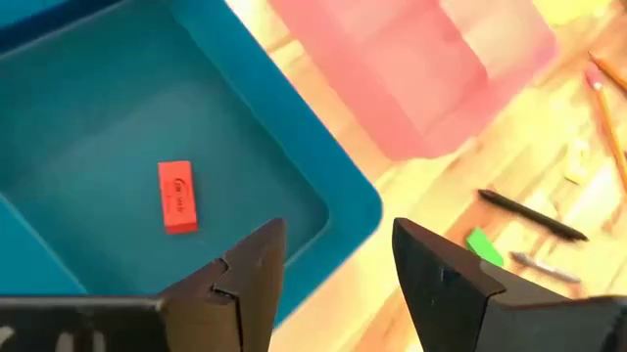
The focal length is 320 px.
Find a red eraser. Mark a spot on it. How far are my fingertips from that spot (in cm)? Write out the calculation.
Where the fingertips would meet: pixel (345, 234), depth ≈ 11.0 cm
Red eraser: pixel (177, 201), depth ≈ 22.2 cm
Forward = object depth - fingertip depth = 22.2 - 11.0 = 11.2 cm
Right of the fingertips ≈ -10.7 cm
Down from the fingertips ≈ -0.3 cm
Straight-line distance = √(forward² + right² + down²) = √(11.2² + (-10.7)² + (-0.3)²) = 15.5 cm
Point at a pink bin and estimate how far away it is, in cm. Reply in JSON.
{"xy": [425, 77], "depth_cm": 31.7}
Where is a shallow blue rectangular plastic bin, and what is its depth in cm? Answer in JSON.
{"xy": [142, 82], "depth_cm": 23.6}
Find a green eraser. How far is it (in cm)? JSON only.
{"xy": [480, 244], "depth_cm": 29.8}
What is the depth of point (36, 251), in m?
0.197
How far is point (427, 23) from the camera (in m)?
0.329
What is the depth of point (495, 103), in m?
0.285
